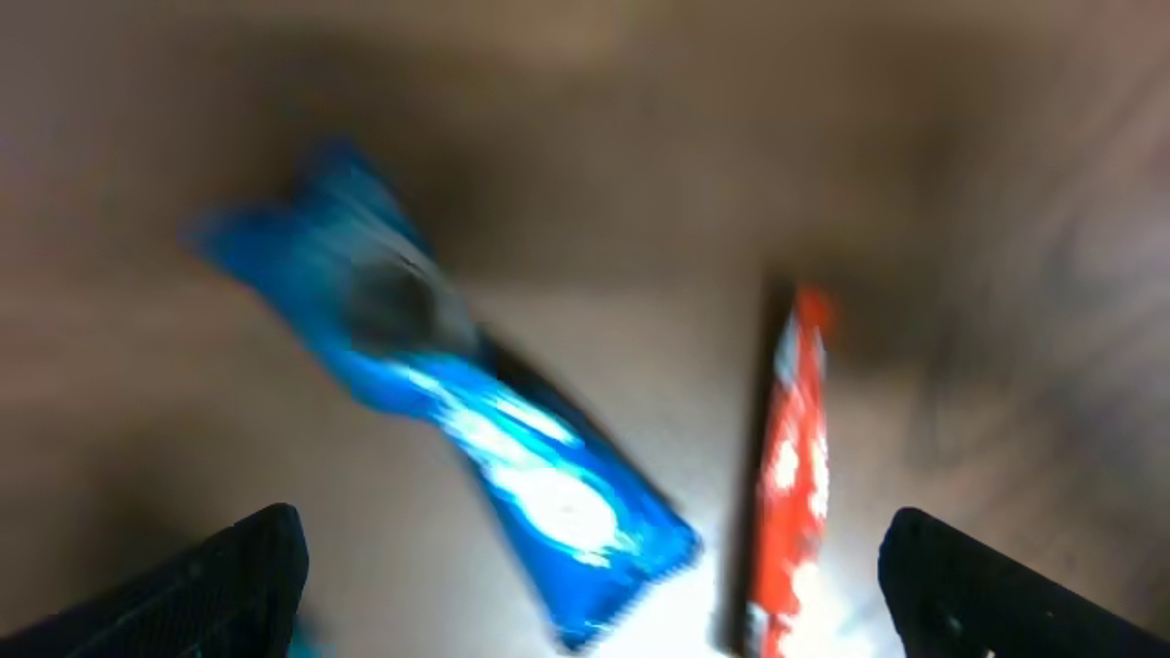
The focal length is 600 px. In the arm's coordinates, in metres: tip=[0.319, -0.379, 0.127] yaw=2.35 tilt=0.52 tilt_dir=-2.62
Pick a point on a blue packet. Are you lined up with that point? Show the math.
Blue packet: pixel (474, 421)
Where the gripper would land: (542, 449)
Gap right in the picture ≈ -0.021 m
Gap up in the picture ≈ 0.009 m
Picture right, in the arm's axes = (cos(yaw), sin(yaw)) = (cos(2.35), sin(2.35)) = (-0.703, 0.711)
Picture up, in the arm's axes = (-sin(yaw), cos(yaw)) = (-0.711, -0.703)
Move = gap right × picture right + gap up × picture up = -0.021 × (-0.703, 0.711) + 0.009 × (-0.711, -0.703) = (0.008, -0.021) m
New position = tip + move = (0.319, -0.379) + (0.008, -0.021) = (0.327, -0.400) m
Distance to move = √(0.008² + (-0.021)²) = 0.022 m
Lined up (within 0.02 m)? 0.022 ≥ 0.02, so no
